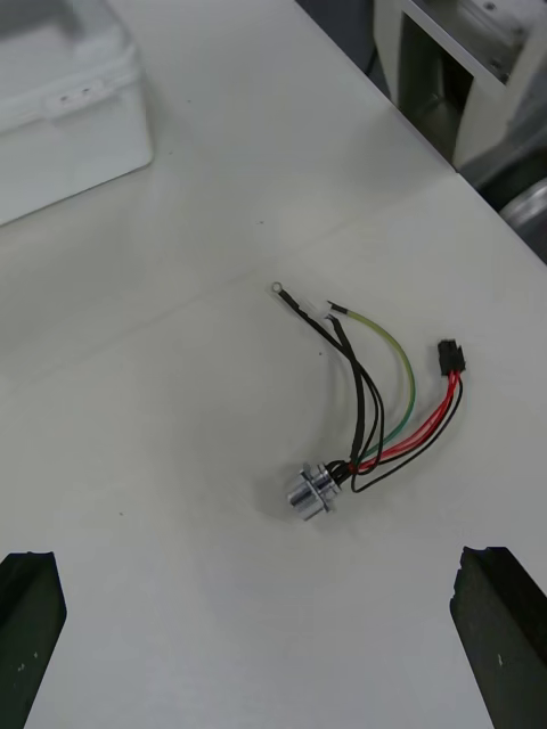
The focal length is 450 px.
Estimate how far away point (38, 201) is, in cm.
35.9
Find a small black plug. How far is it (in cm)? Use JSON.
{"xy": [450, 357], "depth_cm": 33.6}
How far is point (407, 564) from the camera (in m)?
0.288
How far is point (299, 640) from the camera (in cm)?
26.8
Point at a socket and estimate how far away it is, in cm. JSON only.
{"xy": [310, 494], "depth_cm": 28.9}
